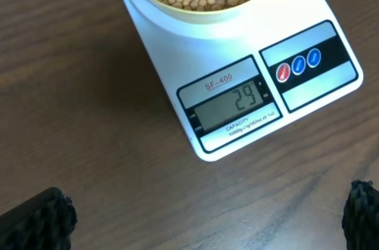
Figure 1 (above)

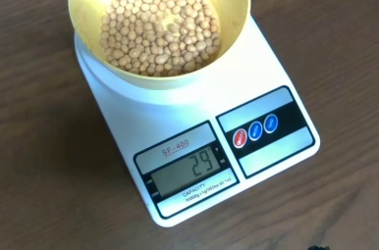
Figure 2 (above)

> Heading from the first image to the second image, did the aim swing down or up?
up
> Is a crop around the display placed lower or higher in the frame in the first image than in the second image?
higher
